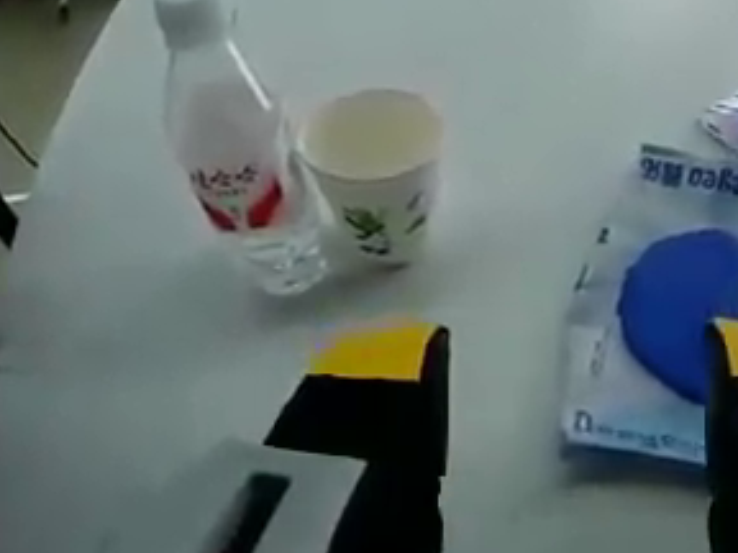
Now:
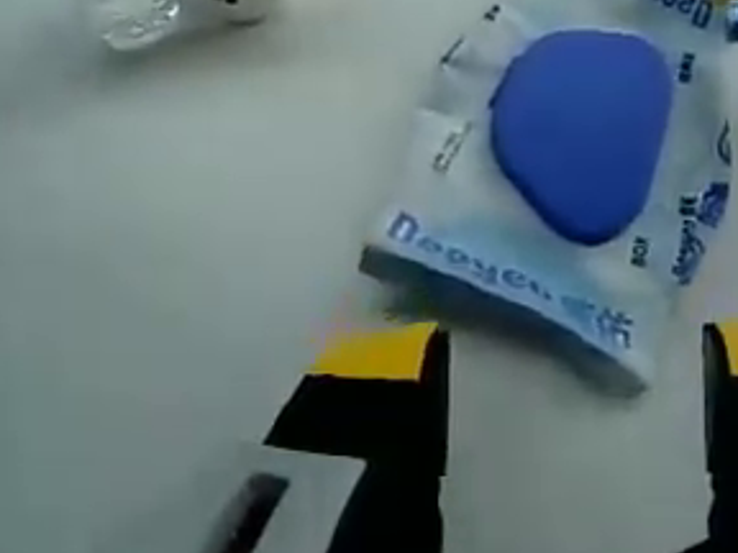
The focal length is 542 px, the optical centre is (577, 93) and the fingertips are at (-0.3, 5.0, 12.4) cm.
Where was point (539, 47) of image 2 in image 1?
[646, 256]
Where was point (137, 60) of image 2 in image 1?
[294, 304]
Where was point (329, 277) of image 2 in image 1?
[533, 468]
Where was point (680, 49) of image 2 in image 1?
out of view
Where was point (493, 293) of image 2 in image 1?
[656, 455]
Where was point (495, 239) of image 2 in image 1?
[650, 415]
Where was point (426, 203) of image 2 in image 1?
[594, 399]
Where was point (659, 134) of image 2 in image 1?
out of view
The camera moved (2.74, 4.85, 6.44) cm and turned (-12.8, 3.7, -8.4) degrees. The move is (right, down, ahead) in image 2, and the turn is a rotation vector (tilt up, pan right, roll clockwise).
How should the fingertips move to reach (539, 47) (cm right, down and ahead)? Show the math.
Match in image 1: (646, 256)
Lens distortion: too large to triangulate
Depth ~ 24.3 cm
Right of the camera = (x - centre x) * depth / focal length = (539 - 577) * 24.3 / 542 = -1.7 cm
Down from the camera = (y - centre y) * depth / focal length = (47 - 93) * 24.3 / 542 = -2.1 cm
From the fingertips = (right, down, depth) - fingertips = (-1.7, -2.1, 24.3) - (-0.3, 5.0, 12.4) = (-1.4, -7.1, 11.9) cm
If I closed now, would that point be between the fingertips? no
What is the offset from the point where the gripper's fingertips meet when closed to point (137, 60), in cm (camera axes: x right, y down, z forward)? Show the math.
Match in image 1: (294, 304)
Lens distortion: too large to triangulate
Depth ~ 18.8 cm
Right of the camera ~ -20.3 cm
Down from the camera ~ -1.5 cm
From the fingertips = (right, down, depth) - fingertips = (-20.3, -1.5, 18.8) - (-0.3, 5.0, 12.4) = (-20.0, -6.5, 6.4) cm
If I closed now, would that point be between the fingertips? no
